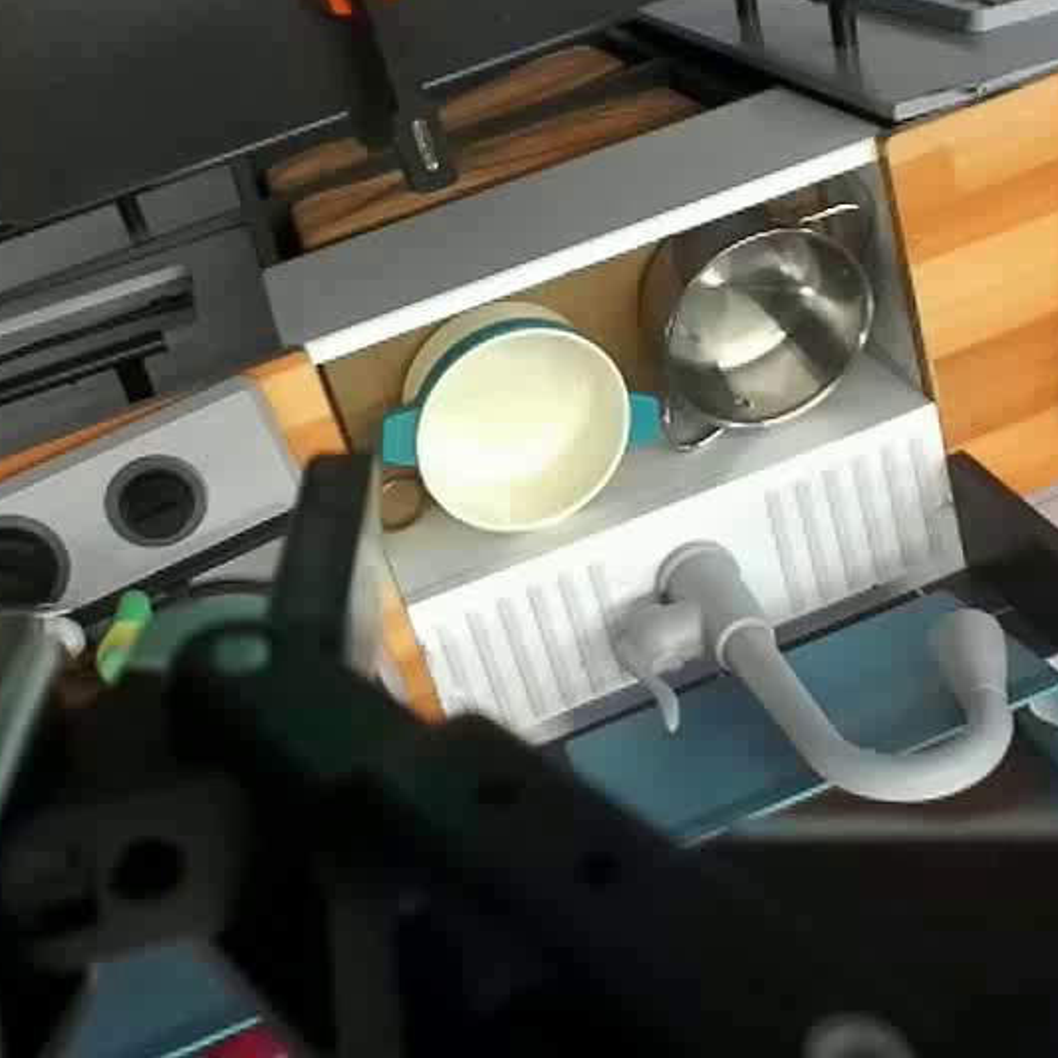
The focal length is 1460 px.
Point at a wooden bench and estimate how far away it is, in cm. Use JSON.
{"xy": [991, 247], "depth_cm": 81.2}
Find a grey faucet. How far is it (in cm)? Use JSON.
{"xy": [755, 650], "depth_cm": 77.7}
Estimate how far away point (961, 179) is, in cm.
79.5
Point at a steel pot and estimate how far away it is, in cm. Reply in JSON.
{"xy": [771, 324], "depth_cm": 87.1}
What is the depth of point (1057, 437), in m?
0.87
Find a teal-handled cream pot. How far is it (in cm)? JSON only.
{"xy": [523, 429], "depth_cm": 84.9}
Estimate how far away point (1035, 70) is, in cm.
81.2
